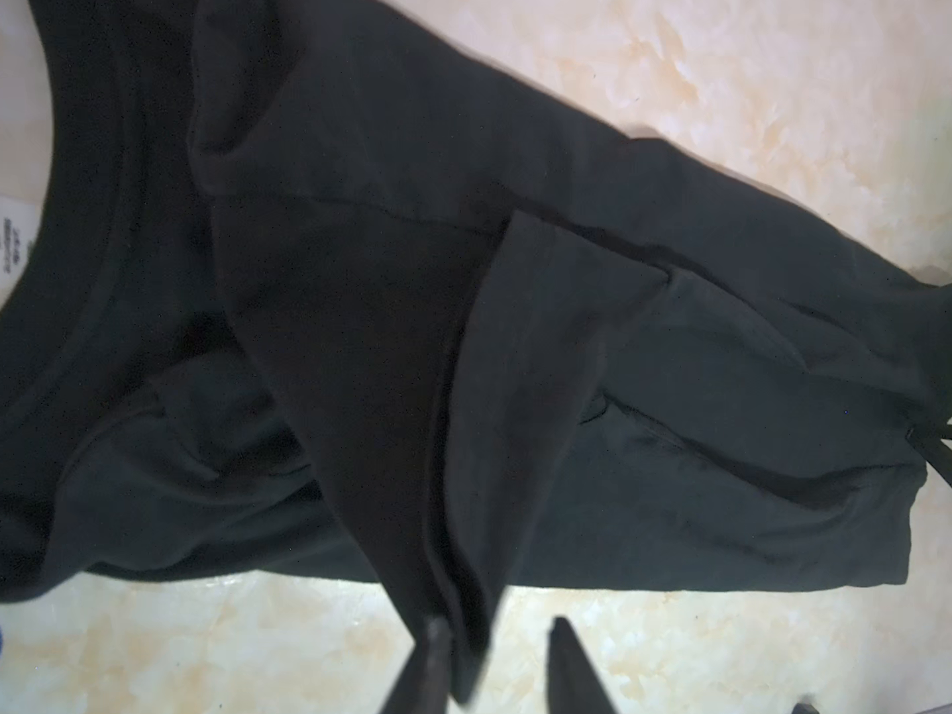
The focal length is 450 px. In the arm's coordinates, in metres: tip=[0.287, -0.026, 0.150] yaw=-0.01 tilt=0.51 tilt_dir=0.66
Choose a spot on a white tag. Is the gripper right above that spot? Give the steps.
White tag: at (6, 220)
Where the gripper would land: (378, 454)
Offset right in the picture ≈ -0.125 m
Offset up in the picture ≈ 0.096 m
Picture right, in the arm's axes = (cos(yaw), sin(yaw)) = (cos(-0.01), sin(-0.01)) = (1.000, -0.010)
Picture up, in the arm's axes = (-sin(yaw), cos(yaw)) = (0.010, 1.000)
Move = offset right * picture right + offset up * picture up = -0.125 * (1.000, -0.010) + 0.096 * (0.010, 1.000) = (-0.124, 0.097) m
New position = tip + move = (0.287, -0.026) + (-0.124, 0.097) = (0.163, 0.071) m
Length of the move = sqrt((-0.124)^2 + 0.097^2) = 0.157 m
Lined up (within 0.02 m)? 0.157 >= 0.02, so no
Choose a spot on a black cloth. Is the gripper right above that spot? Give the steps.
Black cloth: at (360, 275)
Where the gripper would land: (378, 454)
Offset right in the picture ≈ -0.009 m
Offset up in the picture ≈ 0.079 m
Picture right, in the arm's axes = (cos(yaw), sin(yaw)) = (cos(-0.01), sin(-0.01)) = (1.000, -0.010)
Picture up, in the arm's axes = (-sin(yaw), cos(yaw)) = (0.010, 1.000)
Move = offset right * picture right + offset up * picture up = -0.009 * (1.000, -0.010) + 0.079 * (0.010, 1.000) = (-0.008, 0.079) m
New position = tip + move = (0.287, -0.026) + (-0.008, 0.079) = (0.279, 0.053) m
Length of the move = sqrt((-0.008)^2 + 0.079^2) = 0.079 m
Lined up (within 0.02 m)? 0.079 >= 0.02, so no
